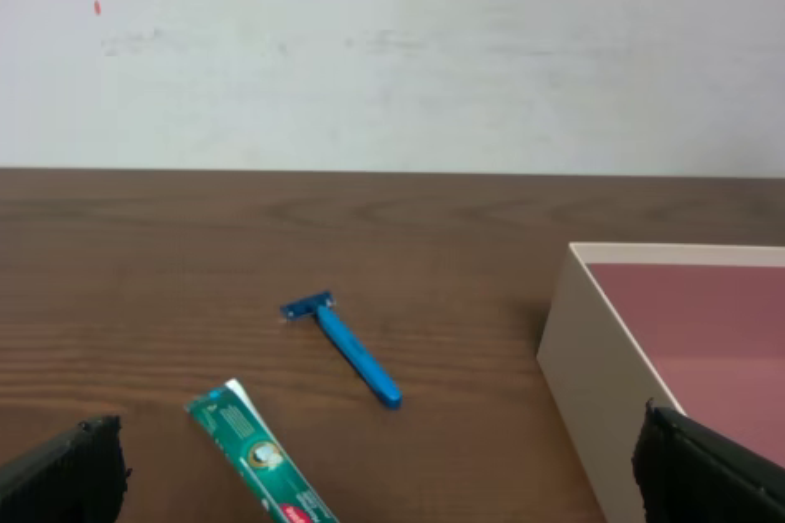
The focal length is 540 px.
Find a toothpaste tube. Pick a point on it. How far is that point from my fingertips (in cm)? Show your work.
Where the fingertips would meet: pixel (363, 439), depth: about 9.5 cm
Toothpaste tube: pixel (224, 412), depth: about 29.8 cm
Ahead = object depth - fingertip depth = 29.8 - 9.5 = 20.3 cm
Right of the fingertips: about -7.9 cm
Down from the fingertips: about 5.7 cm
Total distance = sqrt(ahead^2 + right^2 + down^2) = sqrt(20.3^2 + (-7.9)^2 + 5.7^2) = 22.5 cm
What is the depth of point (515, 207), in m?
0.56
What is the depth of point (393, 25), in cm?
54.0
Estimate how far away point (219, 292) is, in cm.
41.5
